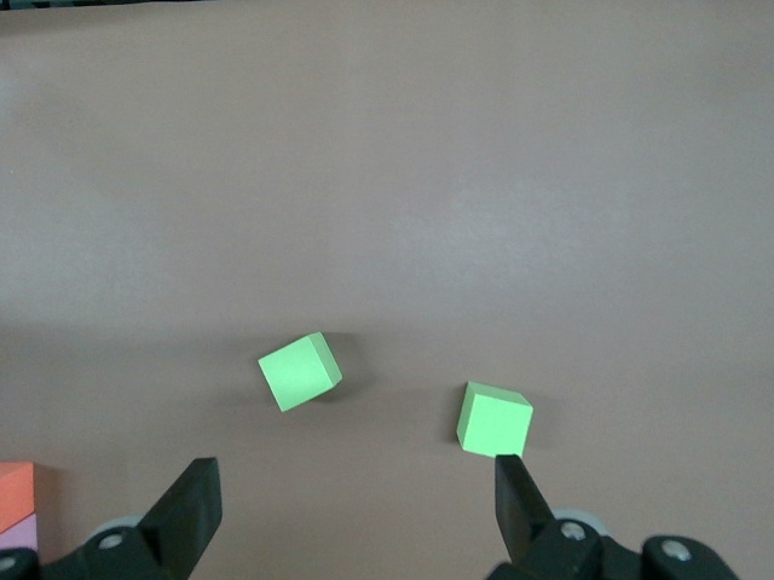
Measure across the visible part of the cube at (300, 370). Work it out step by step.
Actual size ~ 5.8 cm
Edges: (288, 345), (314, 396)
Size in the image = sqrt((314 - 288)**2 + (396 - 345)**2) = 57 px
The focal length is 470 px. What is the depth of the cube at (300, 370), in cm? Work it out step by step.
Depth = focal length * actual size / size in the image = 470 * 5.8 / 57 = 47.8 cm
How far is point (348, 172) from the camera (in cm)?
52.5
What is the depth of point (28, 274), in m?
0.544
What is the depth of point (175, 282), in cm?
53.7
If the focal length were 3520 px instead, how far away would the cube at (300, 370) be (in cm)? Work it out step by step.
Depth = focal length * actual size / size in the image = 3520 * 5.8 / 57 = 358.2 cm
